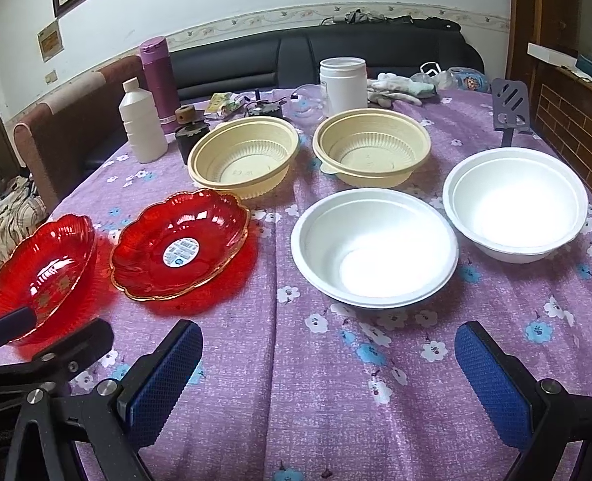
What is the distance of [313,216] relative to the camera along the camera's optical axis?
10.34 inches

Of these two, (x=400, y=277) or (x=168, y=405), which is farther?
(x=400, y=277)

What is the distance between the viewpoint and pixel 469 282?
0.781 feet

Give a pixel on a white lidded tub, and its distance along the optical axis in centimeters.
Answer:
(343, 86), 46.8 centimeters

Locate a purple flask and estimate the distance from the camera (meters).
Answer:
(158,80), 0.536 meters

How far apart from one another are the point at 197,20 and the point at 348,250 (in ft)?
6.116

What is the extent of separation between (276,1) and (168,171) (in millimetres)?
1483

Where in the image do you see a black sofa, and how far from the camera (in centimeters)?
(240, 64), 137.1 centimeters

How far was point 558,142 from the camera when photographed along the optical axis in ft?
2.670

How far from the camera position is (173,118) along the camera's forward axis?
1.960 feet

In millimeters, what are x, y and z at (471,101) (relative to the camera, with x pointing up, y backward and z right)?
(292, -507, 361)

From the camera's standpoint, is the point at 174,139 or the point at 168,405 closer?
the point at 168,405

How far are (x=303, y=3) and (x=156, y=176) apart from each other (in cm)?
149.1

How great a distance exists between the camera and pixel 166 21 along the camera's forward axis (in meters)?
1.404

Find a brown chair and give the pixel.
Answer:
(60, 142)

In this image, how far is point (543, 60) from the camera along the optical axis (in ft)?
2.454

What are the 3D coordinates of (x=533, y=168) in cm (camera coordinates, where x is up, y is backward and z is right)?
(7.9, -24.8, 25.6)

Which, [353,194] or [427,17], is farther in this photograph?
[427,17]

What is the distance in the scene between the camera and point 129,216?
0.390m

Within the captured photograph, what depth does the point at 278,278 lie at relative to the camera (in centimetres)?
27.6

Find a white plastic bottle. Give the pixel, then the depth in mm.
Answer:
[143, 127], 478 mm

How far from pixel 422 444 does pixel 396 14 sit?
1.833 m
